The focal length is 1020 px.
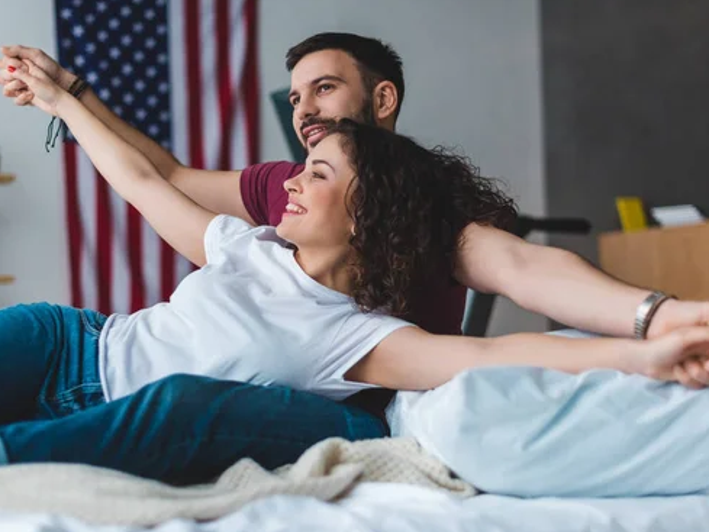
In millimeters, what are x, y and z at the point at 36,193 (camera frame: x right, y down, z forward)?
(-1411, -322, 4511)

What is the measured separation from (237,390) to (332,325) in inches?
9.2

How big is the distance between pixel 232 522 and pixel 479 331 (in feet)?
9.64

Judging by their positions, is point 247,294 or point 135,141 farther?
point 135,141

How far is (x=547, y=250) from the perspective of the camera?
4.97ft

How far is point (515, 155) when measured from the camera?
5.50 m

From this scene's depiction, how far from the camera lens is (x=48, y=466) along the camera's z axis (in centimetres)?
105

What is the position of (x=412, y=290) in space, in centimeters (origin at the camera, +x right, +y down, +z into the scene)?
(9, 4, 164)

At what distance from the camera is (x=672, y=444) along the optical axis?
1.23 meters

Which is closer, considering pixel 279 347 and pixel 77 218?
pixel 279 347

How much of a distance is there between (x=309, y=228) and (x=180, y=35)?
338cm

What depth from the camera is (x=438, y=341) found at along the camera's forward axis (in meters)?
1.42

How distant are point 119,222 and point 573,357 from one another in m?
3.54

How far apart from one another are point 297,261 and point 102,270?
314cm

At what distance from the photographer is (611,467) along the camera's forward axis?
47.8 inches

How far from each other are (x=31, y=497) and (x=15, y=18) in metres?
3.95

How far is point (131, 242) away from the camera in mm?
4620

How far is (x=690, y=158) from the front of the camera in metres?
5.22

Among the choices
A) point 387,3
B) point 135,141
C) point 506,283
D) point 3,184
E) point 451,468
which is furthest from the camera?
point 387,3

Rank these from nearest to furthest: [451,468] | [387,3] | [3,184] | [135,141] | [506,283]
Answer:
[451,468], [506,283], [135,141], [3,184], [387,3]

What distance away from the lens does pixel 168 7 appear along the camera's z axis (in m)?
4.67

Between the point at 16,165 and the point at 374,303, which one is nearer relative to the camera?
the point at 374,303

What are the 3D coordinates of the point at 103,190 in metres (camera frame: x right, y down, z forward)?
(-1.13, -0.34, 4.58)
